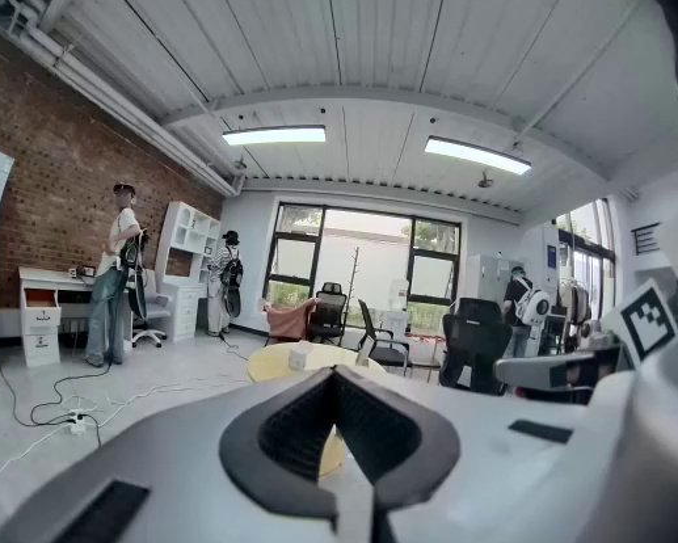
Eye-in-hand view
Input: Which lies at the greater depth: the surface at [249, 108] or the surface at [245, 226]?
Output: surface at [245, 226]
Input: How far is the surface at [215, 278] from me, looking through this camera? [m] Round it.
Output: 2.7
Input: Does the surface at [353, 180] fall at a range of less than 6m from the camera? Answer yes or no.
Output: yes
Input: what's the real distance the surface at [249, 108] to the surface at [447, 257]
[m] Round it.
Output: 3.8
Input: What's the depth to the surface at [235, 169]? [m] Round it.
Output: 3.2
